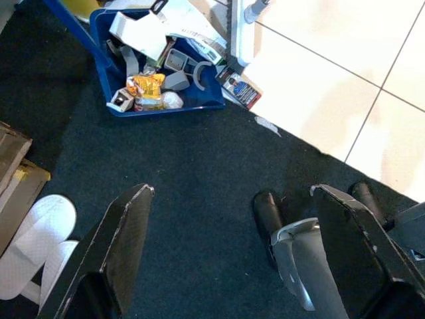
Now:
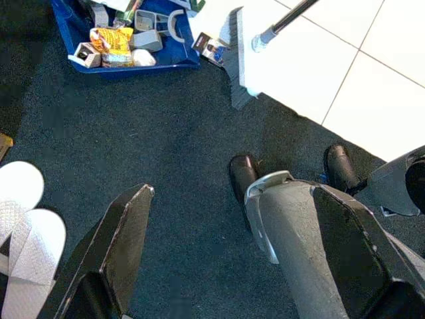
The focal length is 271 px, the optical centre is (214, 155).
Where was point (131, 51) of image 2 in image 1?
[162, 94]
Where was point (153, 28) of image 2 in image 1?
[182, 68]
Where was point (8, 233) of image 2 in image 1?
[41, 263]
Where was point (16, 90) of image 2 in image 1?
[56, 129]
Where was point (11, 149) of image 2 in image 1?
[48, 183]
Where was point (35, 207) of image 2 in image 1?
[67, 239]
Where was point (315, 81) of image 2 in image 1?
[337, 119]
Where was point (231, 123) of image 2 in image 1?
[254, 161]
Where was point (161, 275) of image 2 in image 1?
[184, 310]
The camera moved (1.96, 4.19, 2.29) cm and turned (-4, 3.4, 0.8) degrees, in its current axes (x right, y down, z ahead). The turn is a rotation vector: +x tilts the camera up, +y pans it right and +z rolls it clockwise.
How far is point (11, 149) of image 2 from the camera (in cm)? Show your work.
In image 1: (48, 183)
Lens distortion: small
Without the rotation = (48, 183) rotated by (4, -3.4, -0.8) degrees = (26, 167)
Disparity in y = 167 - 149 = 18 px
Pixels from centre = 167 - 155 = 12 px
Depth = (focal length · move down - pixels from centre · move ahead) / disparity = (271 · 4.19 - 12 · 2.29) / 18 = (1135.49 - 27.48) / 18 = 1108.01 / 18 = 61.6 cm
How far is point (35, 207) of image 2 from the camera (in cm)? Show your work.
In image 1: (67, 239)
Lens distortion: small
Without the rotation = (67, 239) rotated by (4, -3.4, -0.8) degrees = (50, 223)
Disparity in y = 223 - 207 = 16 px
Pixels from centre = 223 - 155 = 68 px
Depth = (focal length · move down - pixels from centre · move ahead) / disparity = (271 · 4.19 - 68 · 2.29) / 16 = (1135.49 - 155.72) / 16 = 979.77 / 16 = 61.2 cm
